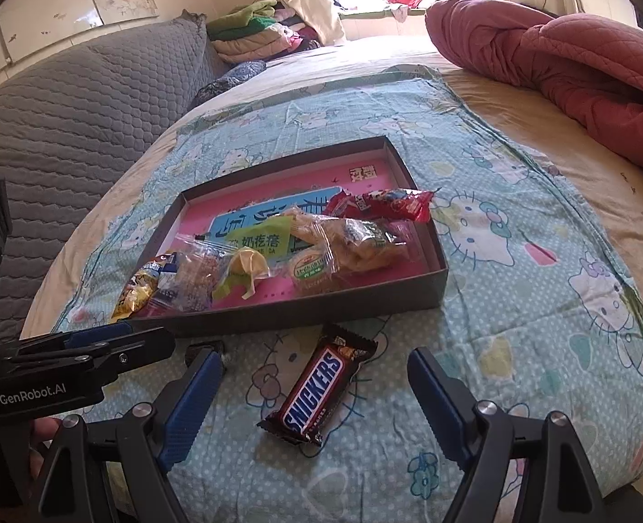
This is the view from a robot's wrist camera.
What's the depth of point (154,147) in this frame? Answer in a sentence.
Relative to the camera, point (154,147) sits at a depth of 71.0 cm.
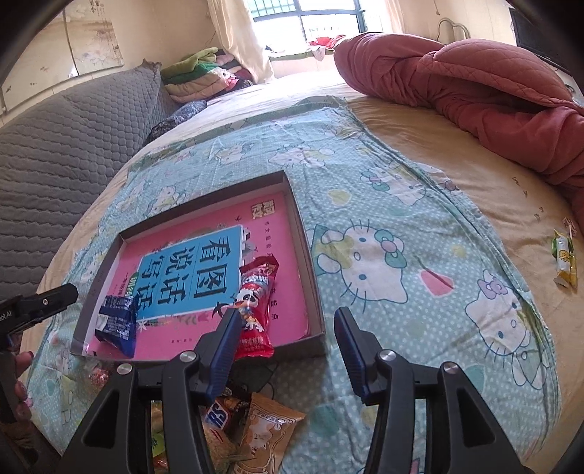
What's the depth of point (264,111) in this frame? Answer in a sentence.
Relative to the camera, point (264,111) sits at a depth of 64.2 cm.
